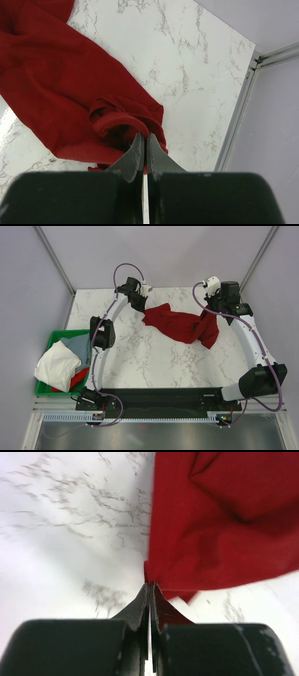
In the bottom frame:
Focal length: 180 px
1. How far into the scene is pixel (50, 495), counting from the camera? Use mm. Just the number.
170
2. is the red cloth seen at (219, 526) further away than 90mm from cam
yes
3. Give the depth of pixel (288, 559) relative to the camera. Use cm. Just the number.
19.7
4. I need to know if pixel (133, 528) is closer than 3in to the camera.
no
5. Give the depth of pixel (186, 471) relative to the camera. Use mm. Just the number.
172
